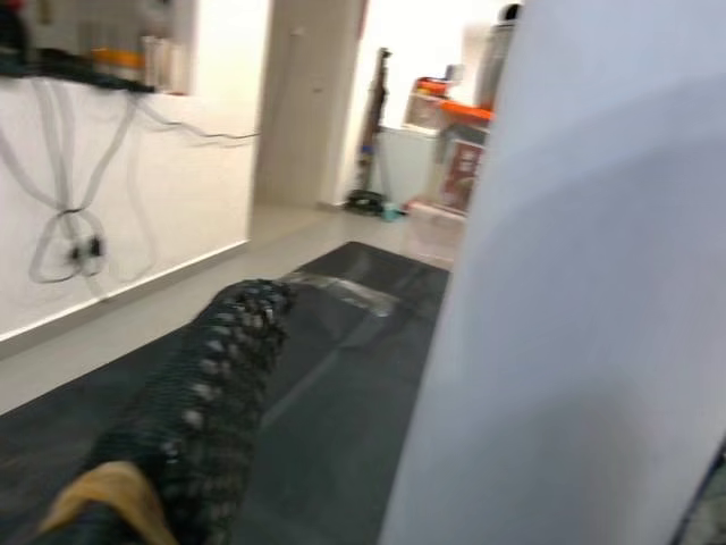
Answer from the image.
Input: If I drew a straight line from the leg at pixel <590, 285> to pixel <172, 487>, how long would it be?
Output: Approximately 6.1 cm.
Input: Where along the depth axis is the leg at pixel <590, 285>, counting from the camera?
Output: Approximately 4.5 cm.
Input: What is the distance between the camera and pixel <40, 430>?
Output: Approximately 30.6 cm.
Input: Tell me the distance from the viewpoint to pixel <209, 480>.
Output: Approximately 6.9 cm.
